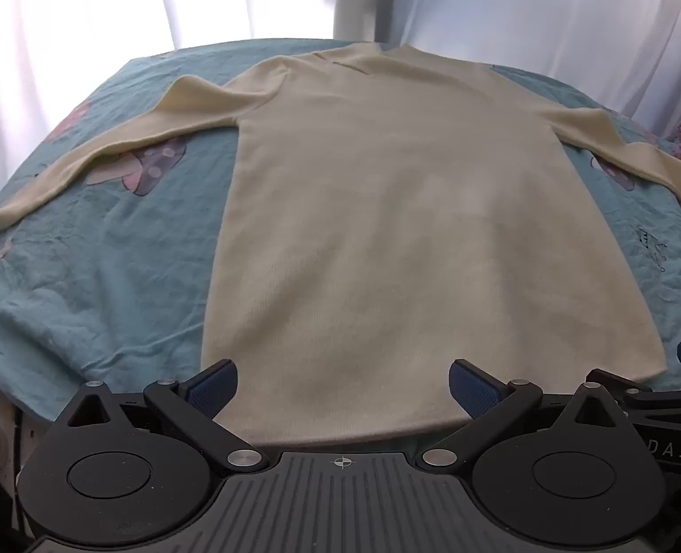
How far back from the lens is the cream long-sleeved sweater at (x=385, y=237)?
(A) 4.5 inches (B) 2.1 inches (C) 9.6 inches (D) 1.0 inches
(C)
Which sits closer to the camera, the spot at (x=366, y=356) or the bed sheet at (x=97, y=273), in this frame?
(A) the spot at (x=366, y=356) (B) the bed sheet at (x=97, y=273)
(A)
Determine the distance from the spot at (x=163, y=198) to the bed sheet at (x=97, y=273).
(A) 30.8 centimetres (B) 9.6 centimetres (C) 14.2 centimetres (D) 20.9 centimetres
(B)
